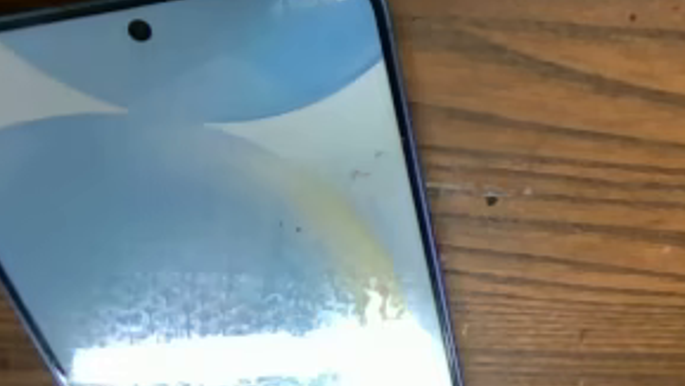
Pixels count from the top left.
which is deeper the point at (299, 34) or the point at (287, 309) The point at (287, 309)
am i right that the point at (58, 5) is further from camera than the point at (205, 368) No
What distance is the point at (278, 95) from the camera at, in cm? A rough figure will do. Roughly 14 centimetres
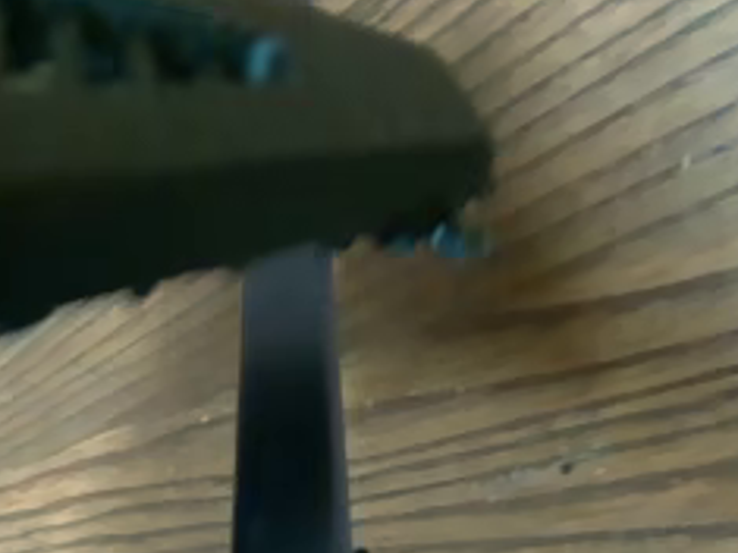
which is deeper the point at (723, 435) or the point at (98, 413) The point at (98, 413)
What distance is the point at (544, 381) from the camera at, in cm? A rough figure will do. Roughly 20 centimetres
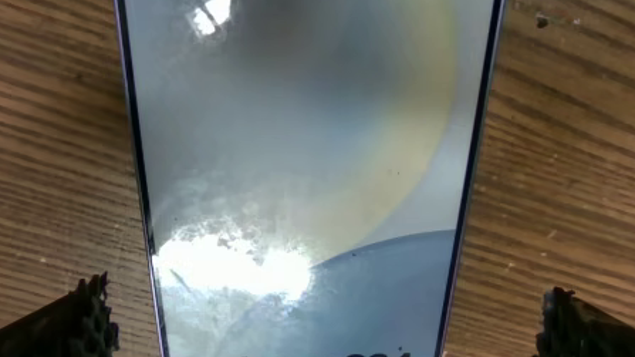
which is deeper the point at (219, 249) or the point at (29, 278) The point at (29, 278)
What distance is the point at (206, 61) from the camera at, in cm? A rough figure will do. Roughly 9 centimetres
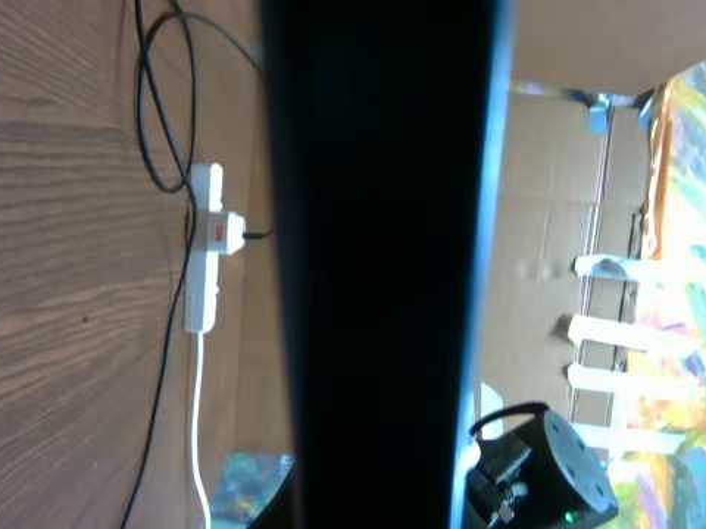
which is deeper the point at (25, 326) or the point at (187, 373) The point at (187, 373)
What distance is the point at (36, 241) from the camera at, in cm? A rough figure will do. Roughly 28 centimetres
